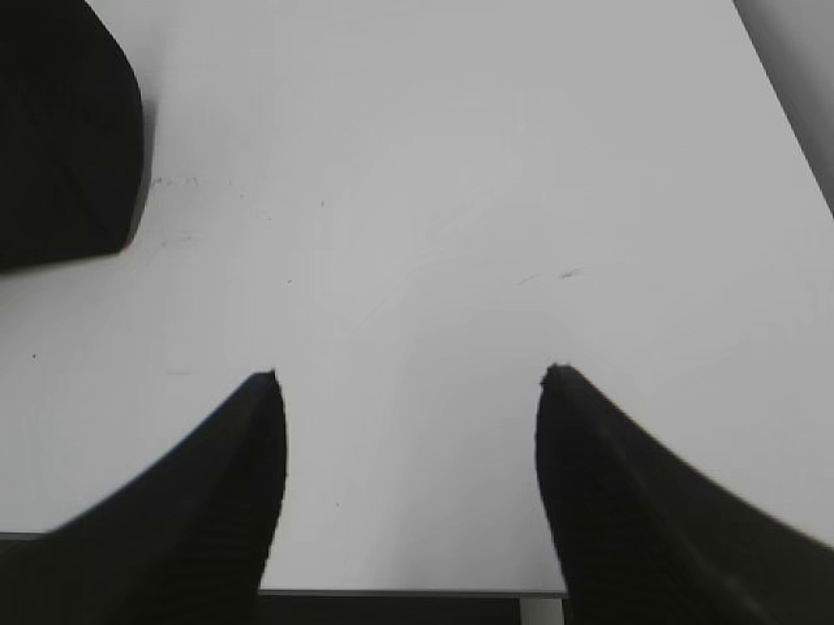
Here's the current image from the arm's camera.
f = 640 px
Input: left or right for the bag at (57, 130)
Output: Left, judging by the image.
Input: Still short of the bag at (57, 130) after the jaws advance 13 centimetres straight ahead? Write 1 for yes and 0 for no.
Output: 1
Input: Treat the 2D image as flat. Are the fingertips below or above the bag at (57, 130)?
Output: The fingertips appear below the bag at (57, 130) in the 2D image.
